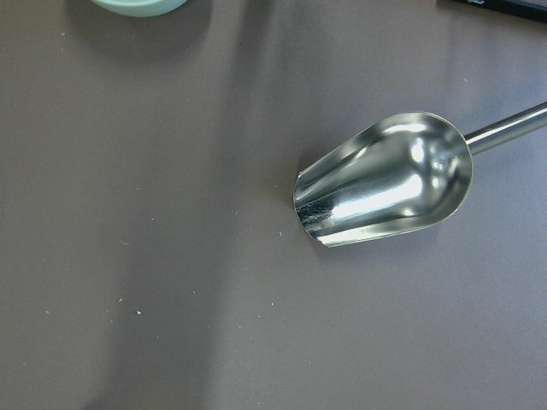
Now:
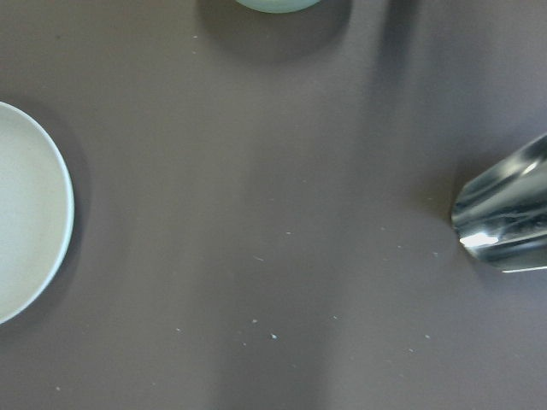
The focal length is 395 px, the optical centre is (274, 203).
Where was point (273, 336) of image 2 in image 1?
[138, 313]
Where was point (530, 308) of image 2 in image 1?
[355, 277]
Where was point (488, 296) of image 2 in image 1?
[323, 268]
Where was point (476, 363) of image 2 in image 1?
[312, 324]
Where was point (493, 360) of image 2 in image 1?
[326, 321]
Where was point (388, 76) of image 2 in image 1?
[242, 78]
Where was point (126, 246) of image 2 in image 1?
out of view
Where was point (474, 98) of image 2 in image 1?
[314, 100]
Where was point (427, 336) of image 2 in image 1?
[273, 304]
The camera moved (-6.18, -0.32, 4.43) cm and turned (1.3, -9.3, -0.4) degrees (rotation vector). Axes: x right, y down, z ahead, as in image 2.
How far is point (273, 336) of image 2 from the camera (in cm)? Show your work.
Match in image 1: (138, 313)
Lens distortion: small
Corrected for the turn = (138, 313) rotated by (-1.3, 9.3, 0.4) degrees = (205, 317)
Shift in x = 205 - 273 = -68 px
Pixels from centre = 205 - 274 = -69 px
Depth = (focal length * move right - pixels from centre * move ahead) / shift = (395 * (-6.18) - (-69) * 4.43) / (-68) = (-2441.1 - (-305.67)) / (-68) = -2135.43 / (-68) = 31.4 cm
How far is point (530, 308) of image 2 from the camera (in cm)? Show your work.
Match in image 1: (355, 277)
Lens distortion: small
Corrected for the turn = (355, 277) rotated by (-1.3, 9.3, 0.4) degrees = (425, 291)
Shift in x = 425 - 530 = -105 px
Pixels from centre = 425 - 274 = 151 px
Depth = (focal length * move right - pixels from centre * move ahead) / shift = (395 * (-6.18) - 151 * 4.43) / (-105) = (-2441.1 - 668.93) / (-105) = -3110.03 / (-105) = 29.6 cm
